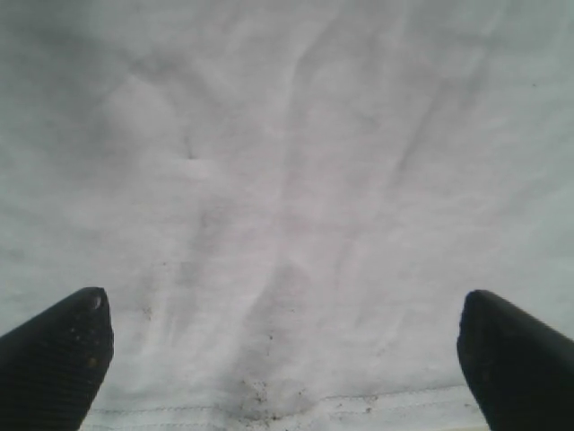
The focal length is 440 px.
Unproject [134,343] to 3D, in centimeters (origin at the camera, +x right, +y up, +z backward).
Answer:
(-5.5, -5.3, -16.3)

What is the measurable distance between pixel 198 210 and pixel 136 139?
30 millimetres

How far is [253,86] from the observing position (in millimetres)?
139

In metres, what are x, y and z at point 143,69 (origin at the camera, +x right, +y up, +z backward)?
(-0.043, 0.039, -0.136)

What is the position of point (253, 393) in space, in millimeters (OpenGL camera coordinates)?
(-12, -76, -172)

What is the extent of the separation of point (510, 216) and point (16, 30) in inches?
6.72

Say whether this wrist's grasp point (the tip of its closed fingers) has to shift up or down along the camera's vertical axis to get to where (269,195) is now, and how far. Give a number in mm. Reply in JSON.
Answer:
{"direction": "up", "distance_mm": 35}

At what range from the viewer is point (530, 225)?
161 mm

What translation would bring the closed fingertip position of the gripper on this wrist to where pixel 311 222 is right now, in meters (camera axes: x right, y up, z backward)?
(0.008, 0.025, -0.034)

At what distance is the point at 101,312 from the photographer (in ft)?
0.37

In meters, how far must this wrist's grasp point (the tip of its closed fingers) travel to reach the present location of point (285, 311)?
0.04

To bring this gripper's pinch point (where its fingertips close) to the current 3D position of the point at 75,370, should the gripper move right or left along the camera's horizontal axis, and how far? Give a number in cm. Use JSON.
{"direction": "left", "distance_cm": 4.9}

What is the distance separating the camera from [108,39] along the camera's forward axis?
0.13 m

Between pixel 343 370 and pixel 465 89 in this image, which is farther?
pixel 343 370

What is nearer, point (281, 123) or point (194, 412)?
point (281, 123)

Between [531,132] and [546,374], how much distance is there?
9.2 cm

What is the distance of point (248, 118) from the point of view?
0.14m

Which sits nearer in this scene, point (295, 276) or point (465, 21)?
point (465, 21)

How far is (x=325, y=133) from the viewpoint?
14.5 centimetres

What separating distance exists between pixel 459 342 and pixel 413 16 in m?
0.10

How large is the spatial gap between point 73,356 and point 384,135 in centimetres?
10.9

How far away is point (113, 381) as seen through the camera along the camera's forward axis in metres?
0.17

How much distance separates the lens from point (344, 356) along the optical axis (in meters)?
0.17

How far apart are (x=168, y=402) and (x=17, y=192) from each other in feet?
0.31

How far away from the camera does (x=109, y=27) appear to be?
0.432ft
